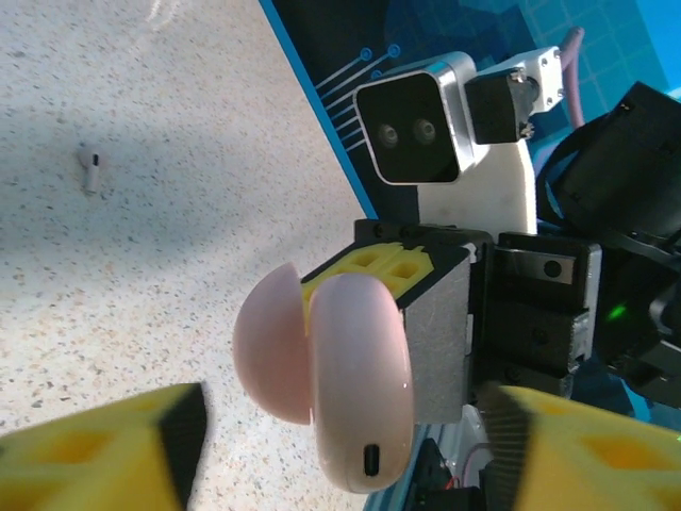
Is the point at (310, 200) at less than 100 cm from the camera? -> Yes.
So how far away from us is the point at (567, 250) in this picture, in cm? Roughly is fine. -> About 14 cm.
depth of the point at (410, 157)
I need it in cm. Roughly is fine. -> About 16 cm from the camera.
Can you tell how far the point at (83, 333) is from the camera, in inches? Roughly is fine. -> Roughly 9 in from the viewpoint.
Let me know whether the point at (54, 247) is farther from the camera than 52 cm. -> No.
